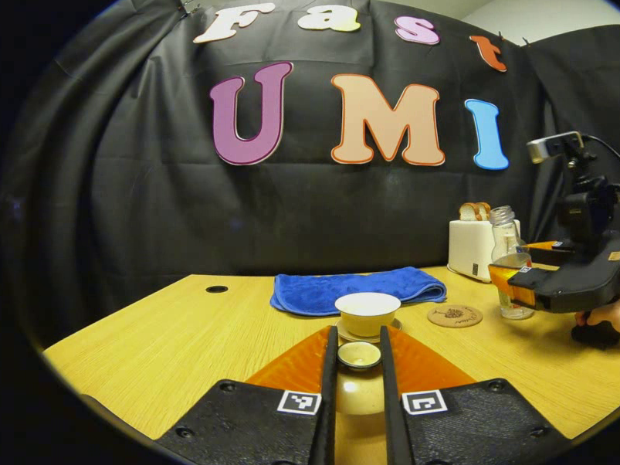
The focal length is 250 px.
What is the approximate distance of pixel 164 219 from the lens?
2.143 feet

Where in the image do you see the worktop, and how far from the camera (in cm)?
(174, 347), 25.3 cm

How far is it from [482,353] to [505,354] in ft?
0.095

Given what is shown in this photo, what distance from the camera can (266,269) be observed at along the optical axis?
68.4 centimetres

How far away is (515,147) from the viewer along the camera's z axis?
0.600m

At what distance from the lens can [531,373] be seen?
13.1cm

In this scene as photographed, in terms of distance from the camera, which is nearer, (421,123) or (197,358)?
(197,358)

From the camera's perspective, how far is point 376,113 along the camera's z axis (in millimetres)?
596

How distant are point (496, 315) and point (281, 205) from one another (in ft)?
1.859

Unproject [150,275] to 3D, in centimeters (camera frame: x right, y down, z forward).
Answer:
(-50.4, 15.3, 64.6)

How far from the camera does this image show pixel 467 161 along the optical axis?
61.6 cm

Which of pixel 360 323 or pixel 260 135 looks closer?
pixel 360 323

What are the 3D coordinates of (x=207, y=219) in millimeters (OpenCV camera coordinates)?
(-295, -37, 661)

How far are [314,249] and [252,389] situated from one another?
60.0 cm

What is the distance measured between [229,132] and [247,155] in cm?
10.3

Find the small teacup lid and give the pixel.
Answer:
(360, 354)

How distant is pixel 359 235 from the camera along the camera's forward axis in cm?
65.8

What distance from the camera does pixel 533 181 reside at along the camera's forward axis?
510 millimetres
